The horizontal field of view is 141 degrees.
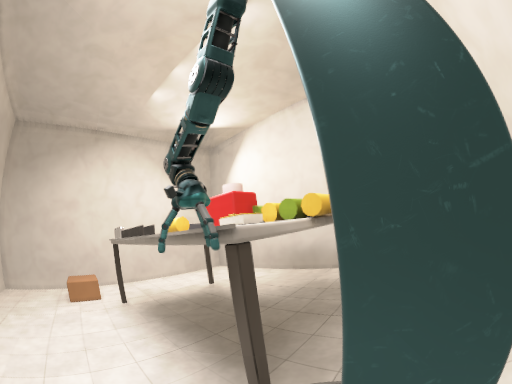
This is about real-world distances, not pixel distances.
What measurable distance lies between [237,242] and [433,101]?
0.53 meters

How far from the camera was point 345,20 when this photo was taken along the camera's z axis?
93 millimetres

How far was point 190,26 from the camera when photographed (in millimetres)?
1551

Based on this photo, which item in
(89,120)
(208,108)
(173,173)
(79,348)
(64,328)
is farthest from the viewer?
(89,120)

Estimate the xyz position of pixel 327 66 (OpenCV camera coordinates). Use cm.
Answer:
(4.3, -7.5, 10.4)

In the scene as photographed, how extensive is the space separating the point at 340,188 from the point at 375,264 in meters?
0.04

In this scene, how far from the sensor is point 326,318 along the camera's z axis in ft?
4.10

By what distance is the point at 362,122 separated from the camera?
0.09 m

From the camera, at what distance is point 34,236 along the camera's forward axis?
180.5cm

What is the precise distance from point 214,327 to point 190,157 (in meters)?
1.38

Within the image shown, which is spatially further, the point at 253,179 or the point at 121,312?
the point at 253,179

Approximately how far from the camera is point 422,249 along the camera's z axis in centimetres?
6.9

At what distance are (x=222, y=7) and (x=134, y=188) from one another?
3.68m

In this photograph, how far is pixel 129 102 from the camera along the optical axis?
2499mm

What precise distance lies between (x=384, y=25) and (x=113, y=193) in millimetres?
3884

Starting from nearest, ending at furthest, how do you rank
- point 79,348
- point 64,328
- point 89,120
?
point 79,348 → point 64,328 → point 89,120

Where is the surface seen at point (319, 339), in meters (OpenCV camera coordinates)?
(0.378, 0.879, 0.987)

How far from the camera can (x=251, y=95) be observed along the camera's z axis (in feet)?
9.71

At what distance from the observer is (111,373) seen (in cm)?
60.4

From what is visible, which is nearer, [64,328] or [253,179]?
[64,328]

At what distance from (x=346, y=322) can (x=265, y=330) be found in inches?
56.99

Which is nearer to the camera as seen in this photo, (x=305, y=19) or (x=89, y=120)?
(x=305, y=19)

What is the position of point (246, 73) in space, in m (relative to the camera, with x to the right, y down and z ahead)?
(-0.125, -1.560, 2.443)
